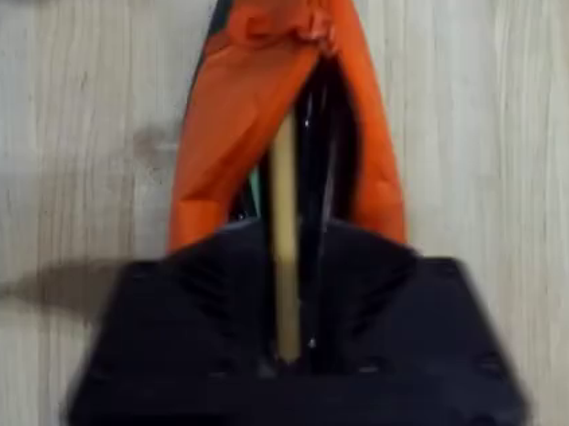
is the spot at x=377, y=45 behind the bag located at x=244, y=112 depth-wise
yep
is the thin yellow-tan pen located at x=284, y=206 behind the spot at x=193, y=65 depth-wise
nope
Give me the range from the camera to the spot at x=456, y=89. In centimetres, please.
31.2
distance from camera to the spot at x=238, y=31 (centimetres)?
21.4
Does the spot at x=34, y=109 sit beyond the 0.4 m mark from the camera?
nope
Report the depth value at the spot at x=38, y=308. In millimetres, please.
244
